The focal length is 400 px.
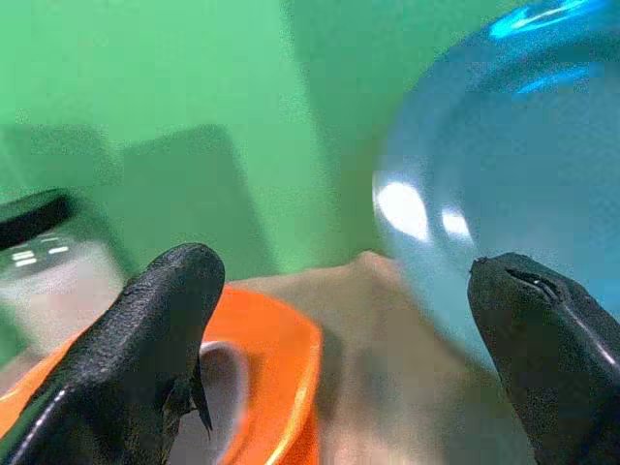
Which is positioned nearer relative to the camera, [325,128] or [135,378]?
[135,378]

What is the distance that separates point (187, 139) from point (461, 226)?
26.7cm

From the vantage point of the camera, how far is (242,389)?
253 mm

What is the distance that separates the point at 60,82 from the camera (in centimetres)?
37.6

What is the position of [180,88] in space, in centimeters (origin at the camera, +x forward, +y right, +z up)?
(36.1, -12.1, 13.1)

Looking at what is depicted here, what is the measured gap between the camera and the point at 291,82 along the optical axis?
1.132 feet

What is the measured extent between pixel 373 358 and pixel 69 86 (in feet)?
1.22

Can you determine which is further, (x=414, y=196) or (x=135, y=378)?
(x=414, y=196)

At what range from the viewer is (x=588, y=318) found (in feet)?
0.22

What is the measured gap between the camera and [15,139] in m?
0.41

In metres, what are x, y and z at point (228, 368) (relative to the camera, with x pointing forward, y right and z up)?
(0.252, -0.054, -0.087)

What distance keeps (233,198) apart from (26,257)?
7.84 inches

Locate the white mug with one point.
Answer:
[218, 387]

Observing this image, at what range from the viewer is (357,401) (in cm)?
26.2

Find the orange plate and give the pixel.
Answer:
(282, 357)

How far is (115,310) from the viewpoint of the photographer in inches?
2.63

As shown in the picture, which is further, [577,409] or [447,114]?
[447,114]

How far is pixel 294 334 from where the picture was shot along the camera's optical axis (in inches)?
10.75
